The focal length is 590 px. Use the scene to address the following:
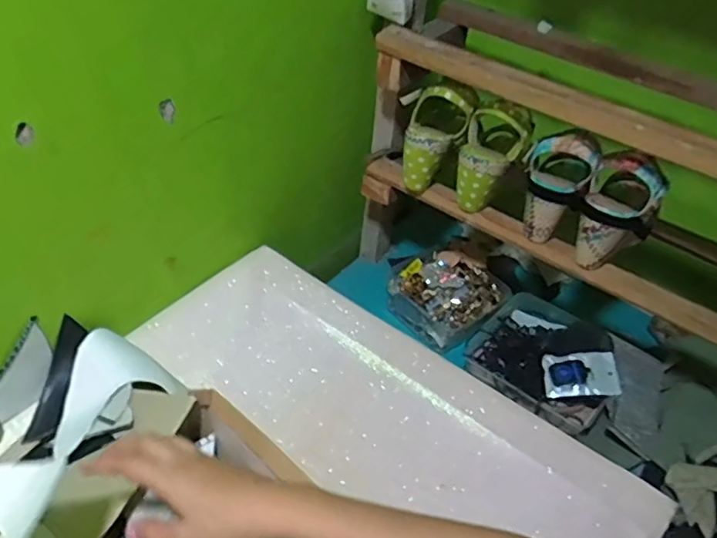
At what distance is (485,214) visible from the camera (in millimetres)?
816

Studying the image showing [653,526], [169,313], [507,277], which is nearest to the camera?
[653,526]

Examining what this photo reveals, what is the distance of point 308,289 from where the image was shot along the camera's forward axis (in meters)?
0.800

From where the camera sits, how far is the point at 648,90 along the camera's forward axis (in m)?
0.740

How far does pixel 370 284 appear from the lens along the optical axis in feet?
3.596

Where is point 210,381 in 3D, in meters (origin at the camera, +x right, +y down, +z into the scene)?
(-0.176, 0.134, 0.701)

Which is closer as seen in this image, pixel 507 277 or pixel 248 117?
pixel 248 117

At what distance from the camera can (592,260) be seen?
728 millimetres

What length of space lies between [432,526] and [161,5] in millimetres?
536

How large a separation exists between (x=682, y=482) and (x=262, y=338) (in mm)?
574

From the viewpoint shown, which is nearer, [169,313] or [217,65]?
[217,65]

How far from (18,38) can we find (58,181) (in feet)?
0.428

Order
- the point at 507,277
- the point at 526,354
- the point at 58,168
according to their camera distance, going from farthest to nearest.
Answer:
the point at 507,277
the point at 526,354
the point at 58,168

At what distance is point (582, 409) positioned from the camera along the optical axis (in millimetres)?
805

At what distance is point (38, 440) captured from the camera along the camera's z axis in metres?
0.620

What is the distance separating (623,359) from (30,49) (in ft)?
2.674

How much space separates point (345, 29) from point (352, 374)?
0.463 meters

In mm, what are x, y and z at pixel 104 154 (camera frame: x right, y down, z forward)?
(-252, -114, 584)

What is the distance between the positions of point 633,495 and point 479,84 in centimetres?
49.7

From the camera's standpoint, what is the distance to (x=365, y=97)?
2.908 feet

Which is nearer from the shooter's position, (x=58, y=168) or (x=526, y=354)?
(x=58, y=168)

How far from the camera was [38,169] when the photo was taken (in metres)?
0.531

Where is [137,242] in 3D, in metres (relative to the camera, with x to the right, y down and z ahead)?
(-0.252, -0.030, 0.671)
